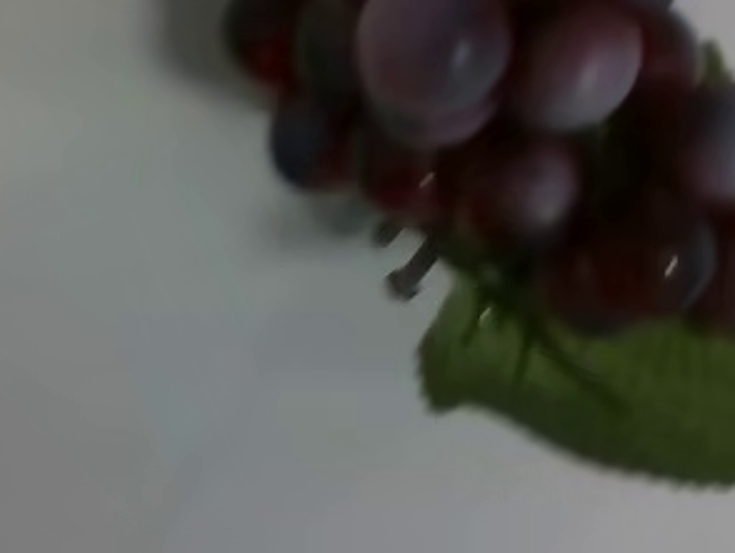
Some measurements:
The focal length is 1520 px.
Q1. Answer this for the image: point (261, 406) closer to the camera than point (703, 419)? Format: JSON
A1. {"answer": false}

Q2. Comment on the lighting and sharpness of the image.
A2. The image is dimly lit and rather blurry.

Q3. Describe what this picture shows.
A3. A bunch of dark red and purple grapes with a green leaf is seen up close against a plain, pale grey surface.

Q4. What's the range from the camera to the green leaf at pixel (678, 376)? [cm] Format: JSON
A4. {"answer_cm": 22.7}

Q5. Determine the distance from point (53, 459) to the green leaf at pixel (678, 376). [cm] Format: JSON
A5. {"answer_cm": 11.2}

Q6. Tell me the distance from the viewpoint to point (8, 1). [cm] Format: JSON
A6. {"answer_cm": 24.3}

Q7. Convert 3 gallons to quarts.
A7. 12 quarts

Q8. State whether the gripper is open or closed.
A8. No gripper can be clearly made out in this photo, so I can't tell whether it's open or closed.

